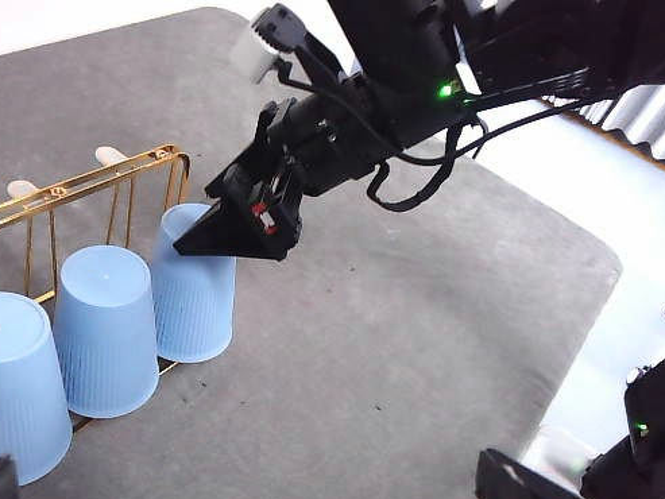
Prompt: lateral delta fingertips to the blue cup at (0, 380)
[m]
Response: 0.139 m left

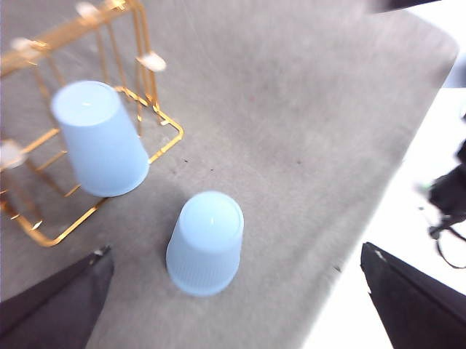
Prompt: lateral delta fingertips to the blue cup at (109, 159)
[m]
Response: 0.131 m left

